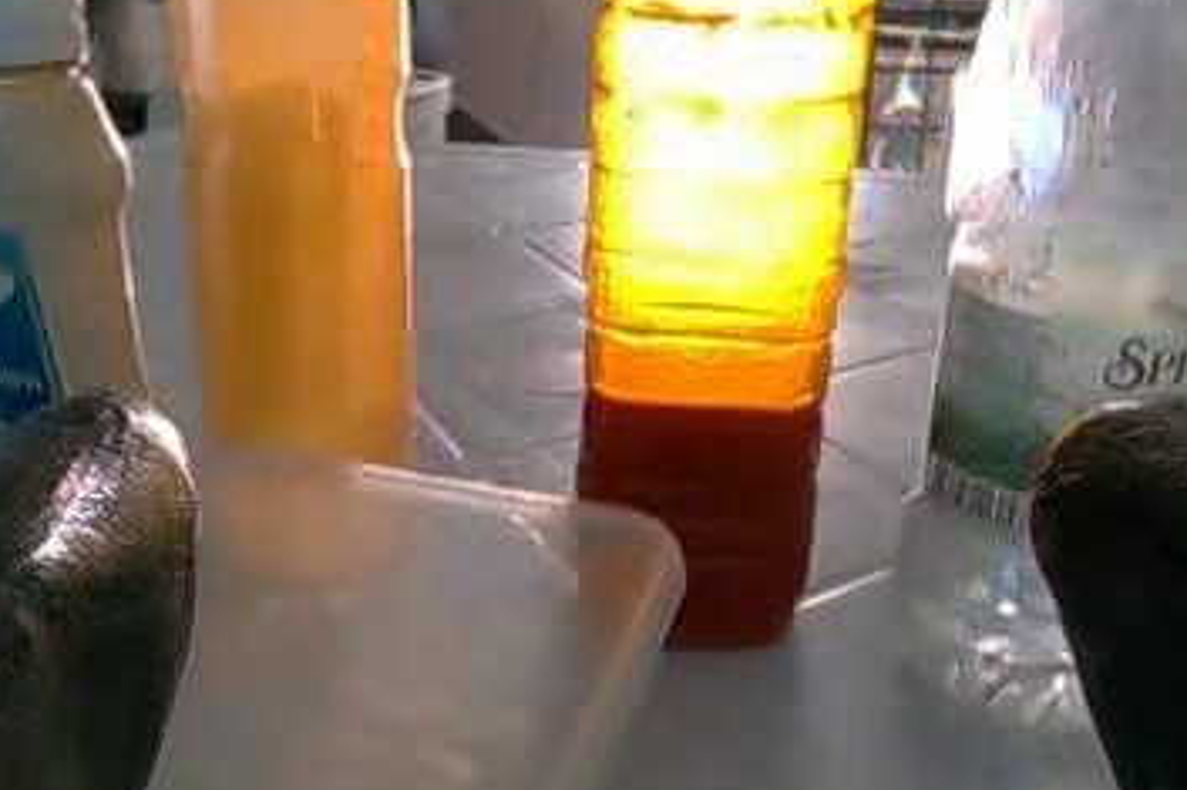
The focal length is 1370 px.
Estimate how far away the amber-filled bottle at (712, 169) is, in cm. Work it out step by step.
True size ≈ 5.8 cm
Opposite edges: (591, 158), (852, 183)
Size in pixels = sqrt((852 - 591)^2 + (183 - 158)^2) = 262 px
Depth = focal length * true size / size in pixels = 1370 * 5.8 / 262 = 30.3 cm
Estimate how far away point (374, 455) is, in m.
0.367
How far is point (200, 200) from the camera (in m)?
0.330
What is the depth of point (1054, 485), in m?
0.097
